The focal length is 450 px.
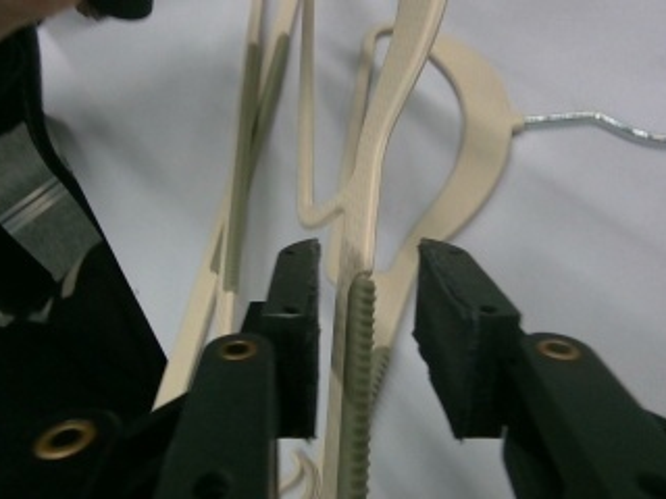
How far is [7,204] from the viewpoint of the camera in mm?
1277

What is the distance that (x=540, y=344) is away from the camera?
0.07 metres

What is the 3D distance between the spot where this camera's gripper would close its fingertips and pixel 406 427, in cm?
6.0

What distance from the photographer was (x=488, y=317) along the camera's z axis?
7.2cm

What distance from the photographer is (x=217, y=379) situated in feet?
0.21

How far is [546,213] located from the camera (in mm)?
167

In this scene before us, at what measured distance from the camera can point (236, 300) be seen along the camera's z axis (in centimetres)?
18.5

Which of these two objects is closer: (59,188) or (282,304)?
(282,304)

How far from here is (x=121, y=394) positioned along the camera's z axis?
276 mm

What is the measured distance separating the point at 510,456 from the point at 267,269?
0.13 m

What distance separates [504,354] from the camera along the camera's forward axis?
0.241 feet

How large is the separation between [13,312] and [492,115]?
540mm

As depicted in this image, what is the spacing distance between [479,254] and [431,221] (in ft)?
0.07

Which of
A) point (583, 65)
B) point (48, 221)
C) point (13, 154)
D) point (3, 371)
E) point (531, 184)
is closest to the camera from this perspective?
point (531, 184)

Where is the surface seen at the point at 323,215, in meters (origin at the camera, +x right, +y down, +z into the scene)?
(-0.004, -0.014, 0.184)

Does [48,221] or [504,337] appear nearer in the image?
[504,337]

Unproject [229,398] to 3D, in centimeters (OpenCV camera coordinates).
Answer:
(-1.4, 2.0, 6.1)

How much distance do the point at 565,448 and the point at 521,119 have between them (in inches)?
6.50

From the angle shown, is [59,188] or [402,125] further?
[59,188]

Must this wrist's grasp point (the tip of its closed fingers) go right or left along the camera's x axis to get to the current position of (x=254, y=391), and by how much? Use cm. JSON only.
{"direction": "left", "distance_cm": 1.9}

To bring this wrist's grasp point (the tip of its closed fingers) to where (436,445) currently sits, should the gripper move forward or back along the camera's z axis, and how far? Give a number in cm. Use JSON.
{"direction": "forward", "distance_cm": 2.6}

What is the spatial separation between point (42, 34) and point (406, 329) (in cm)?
36.8

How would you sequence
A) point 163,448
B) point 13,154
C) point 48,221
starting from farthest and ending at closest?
1. point 13,154
2. point 48,221
3. point 163,448

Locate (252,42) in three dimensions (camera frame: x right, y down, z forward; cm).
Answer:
(-4.8, -12.4, 26.8)

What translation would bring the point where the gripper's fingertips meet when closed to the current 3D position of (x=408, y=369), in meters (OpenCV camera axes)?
(0.017, 0.034, 0.039)

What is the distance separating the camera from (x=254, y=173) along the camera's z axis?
0.21 metres

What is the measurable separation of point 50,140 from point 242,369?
0.29 m
